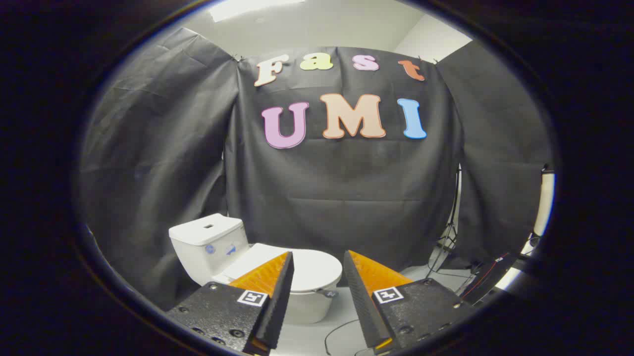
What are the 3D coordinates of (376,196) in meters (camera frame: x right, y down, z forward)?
(0.286, 0.088, 0.802)

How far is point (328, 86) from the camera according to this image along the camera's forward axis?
842 mm

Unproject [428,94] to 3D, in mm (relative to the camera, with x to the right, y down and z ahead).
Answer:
(747, -695, 747)

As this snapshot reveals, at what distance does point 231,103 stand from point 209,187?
70.7cm

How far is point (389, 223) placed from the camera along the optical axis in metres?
0.79

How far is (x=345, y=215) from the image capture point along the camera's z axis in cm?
82.1

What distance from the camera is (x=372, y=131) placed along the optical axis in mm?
809

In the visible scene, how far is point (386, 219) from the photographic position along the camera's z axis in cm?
79.2

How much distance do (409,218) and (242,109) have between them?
4.378 ft

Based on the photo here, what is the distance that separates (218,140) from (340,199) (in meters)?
0.84

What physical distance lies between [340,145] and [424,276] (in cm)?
111.8

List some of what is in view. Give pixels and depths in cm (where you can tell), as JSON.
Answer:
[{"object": "pale floor", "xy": [447, 280]}, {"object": "white toilet", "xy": [218, 257], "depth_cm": 45.5}, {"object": "toilet lid", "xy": [314, 272]}, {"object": "thin cable", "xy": [325, 341]}]

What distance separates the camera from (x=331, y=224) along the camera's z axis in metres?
0.83

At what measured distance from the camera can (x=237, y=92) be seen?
3.062ft

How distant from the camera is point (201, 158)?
677 mm
